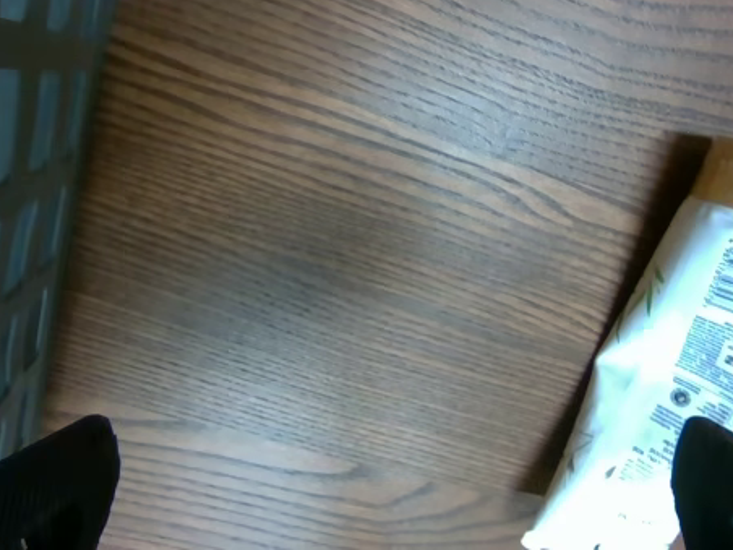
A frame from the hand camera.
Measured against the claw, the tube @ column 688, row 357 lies right.
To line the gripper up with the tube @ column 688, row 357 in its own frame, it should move 13.7 centimetres right and 7.2 centimetres down.
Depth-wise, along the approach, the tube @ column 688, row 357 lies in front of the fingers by 12.3 centimetres.
